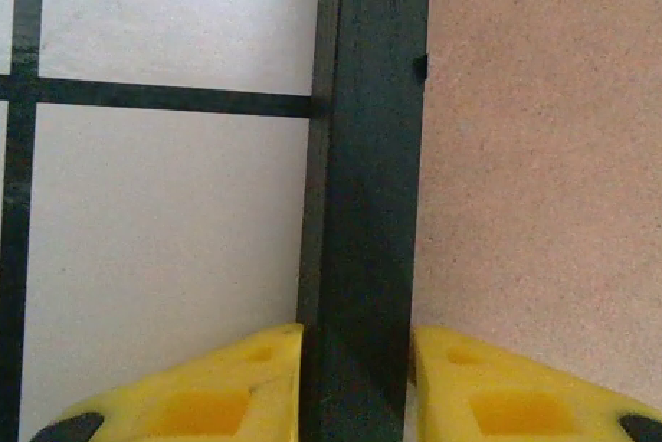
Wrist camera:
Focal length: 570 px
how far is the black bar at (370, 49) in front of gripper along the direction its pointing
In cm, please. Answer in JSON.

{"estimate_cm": 1.9}

